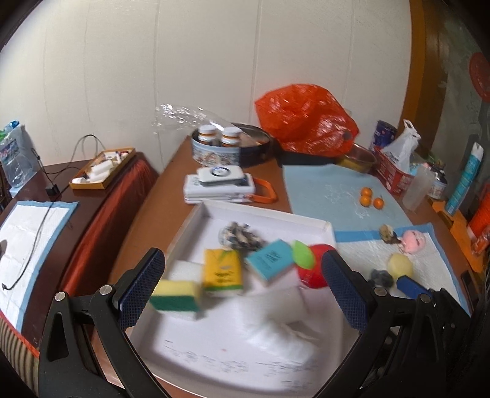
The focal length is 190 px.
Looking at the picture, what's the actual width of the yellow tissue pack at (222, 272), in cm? Roughly 5.7cm.
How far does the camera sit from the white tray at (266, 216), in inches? Roughly 13.8in.
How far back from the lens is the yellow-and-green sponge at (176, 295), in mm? Somewhere near 184mm.
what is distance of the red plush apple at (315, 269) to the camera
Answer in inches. 9.2in, roughly.
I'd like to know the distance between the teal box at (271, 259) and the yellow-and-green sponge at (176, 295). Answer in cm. Somewhere around 14.9cm.
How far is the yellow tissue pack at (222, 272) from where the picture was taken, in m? Looks like 0.249m.
